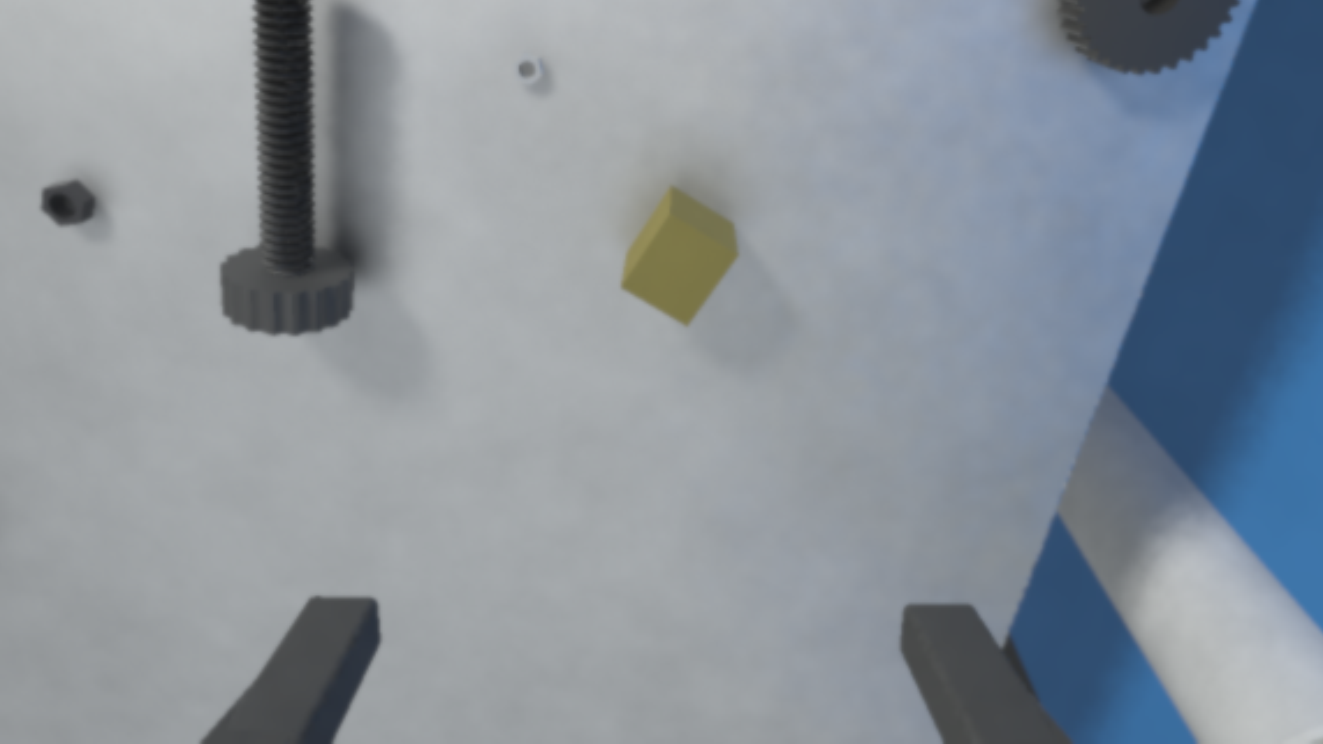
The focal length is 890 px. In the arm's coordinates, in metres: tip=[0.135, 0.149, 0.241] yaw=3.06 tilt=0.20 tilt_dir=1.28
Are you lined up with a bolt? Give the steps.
Bolt: at (286, 260)
Going straight down, the gripper lands at: (670, 137)
Gap right in the image: about -0.139 m
Gap up in the image: about -0.039 m
Image right, in the arm's axes = (cos(yaw), sin(yaw)) = (cos(3.06), sin(3.06)) = (-0.997, 0.082)
Image up, in the arm's axes = (-sin(yaw), cos(yaw)) = (-0.082, -0.997)
Move = gap right * image right + gap up * image up = -0.139 * (-0.997, 0.082) + (-0.039) * (-0.082, -0.997) = (0.142, 0.027) m
Target = tip + move = (0.135, 0.149) + (0.142, 0.027) = (0.277, 0.176) m
Distance to move = sqrt(0.142^2 + 0.027^2) = 0.145 m
Lined up (within 0.02 m)? 0.145 >= 0.02, so no
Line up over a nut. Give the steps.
Nut: at (538, 68)
Going straight down, the gripper lands at: (670, 137)
Gap right in the image: about -0.047 m
Gap up in the image: about 0.026 m
Image right, in the arm's axes = (cos(yaw), sin(yaw)) = (cos(3.06), sin(3.06)) = (-0.997, 0.082)
Image up, in the arm's axes = (-sin(yaw), cos(yaw)) = (-0.082, -0.997)
Move = gap right * image right + gap up * image up = -0.047 * (-0.997, 0.082) + 0.026 * (-0.082, -0.997) = (0.045, -0.030) m
Target = tip + move = (0.135, 0.149) + (0.045, -0.030) = (0.180, 0.119) m
Distance to move = sqrt(0.045^2 + (-0.030)^2) = 0.054 m
Already lined up (within 0.02 m)? 0.054 >= 0.02, so no
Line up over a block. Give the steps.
Block: at (680, 256)
Going straight down, the gripper lands at: (670, 137)
Gap right in the image: about 0.005 m
Gap up in the image: about -0.034 m
Image right, in the arm's axes = (cos(yaw), sin(yaw)) = (cos(3.06), sin(3.06)) = (-0.997, 0.082)
Image up, in the arm's axes = (-sin(yaw), cos(yaw)) = (-0.082, -0.997)
Move = gap right * image right + gap up * image up = 0.005 * (-0.997, 0.082) + (-0.034) * (-0.082, -0.997) = (-0.002, 0.034) m
Target = tip + move = (0.135, 0.149) + (-0.002, 0.034) = (0.133, 0.183) m
Distance to move = sqrt((-0.002)^2 + 0.034^2) = 0.034 m
Already lined up (within 0.02 m)? 0.034 >= 0.02, so no
